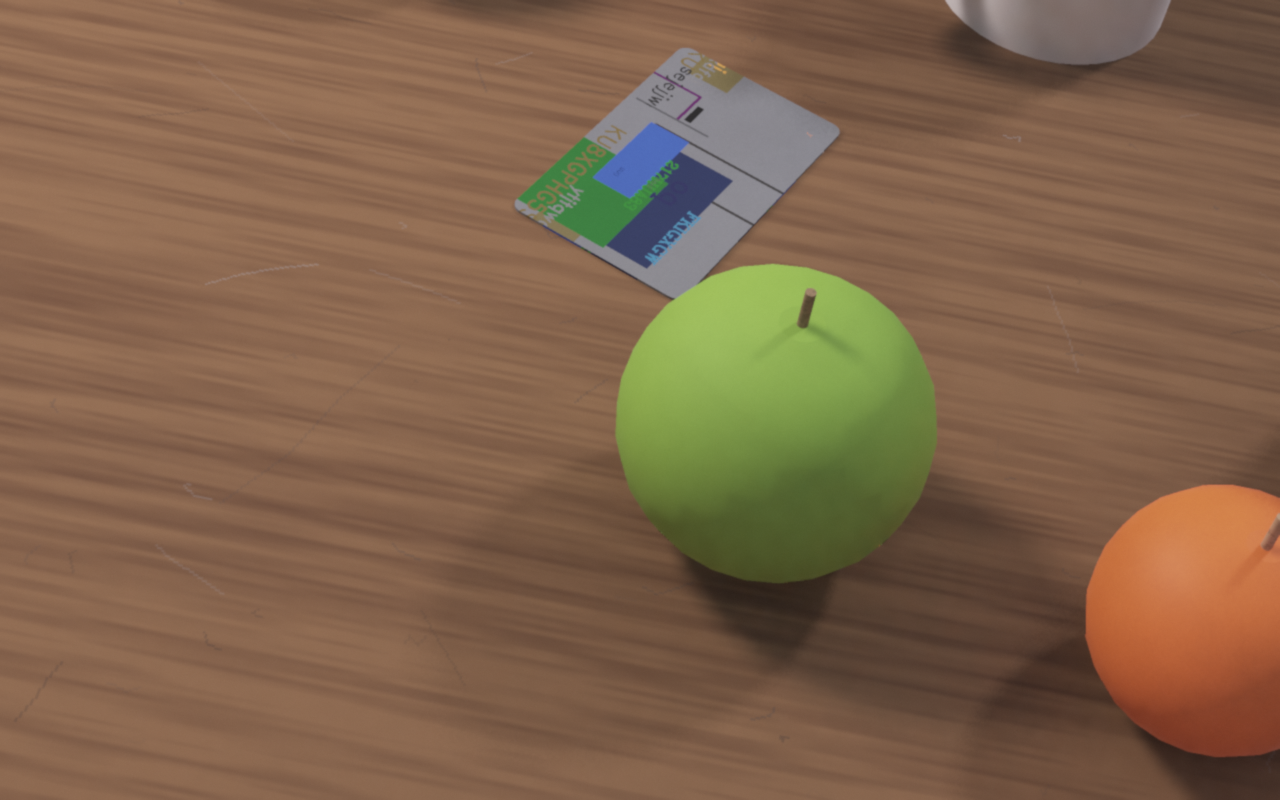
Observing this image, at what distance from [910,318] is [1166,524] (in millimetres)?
118

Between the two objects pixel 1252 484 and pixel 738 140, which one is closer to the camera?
pixel 1252 484

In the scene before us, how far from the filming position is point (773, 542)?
0.47m

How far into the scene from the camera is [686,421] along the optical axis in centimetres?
46.7

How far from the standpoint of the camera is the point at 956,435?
0.55 metres

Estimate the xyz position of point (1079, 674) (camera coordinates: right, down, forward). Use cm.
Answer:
(10.1, 6.3, 50.3)

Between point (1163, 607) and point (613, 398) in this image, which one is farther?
point (613, 398)

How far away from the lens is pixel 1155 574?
46.5cm

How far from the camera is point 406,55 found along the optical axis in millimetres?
612

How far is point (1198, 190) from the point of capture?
617 mm

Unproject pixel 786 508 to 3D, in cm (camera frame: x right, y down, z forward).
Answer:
(3.1, 2.3, 46.5)

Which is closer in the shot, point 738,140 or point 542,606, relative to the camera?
point 542,606

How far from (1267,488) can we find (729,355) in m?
0.16

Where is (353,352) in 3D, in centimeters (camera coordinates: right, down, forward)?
(-7.1, -1.2, 53.9)

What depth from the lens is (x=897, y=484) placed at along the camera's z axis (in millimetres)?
474

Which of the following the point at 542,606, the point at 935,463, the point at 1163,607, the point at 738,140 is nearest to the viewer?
the point at 1163,607

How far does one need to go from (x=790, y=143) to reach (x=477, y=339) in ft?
0.38

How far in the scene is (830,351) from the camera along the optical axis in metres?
0.47

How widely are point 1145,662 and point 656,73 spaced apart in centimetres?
23.8

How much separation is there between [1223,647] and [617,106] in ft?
0.79

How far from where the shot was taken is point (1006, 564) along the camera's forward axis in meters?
0.52

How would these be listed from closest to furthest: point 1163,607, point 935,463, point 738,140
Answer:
point 1163,607
point 935,463
point 738,140

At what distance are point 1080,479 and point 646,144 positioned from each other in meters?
0.15
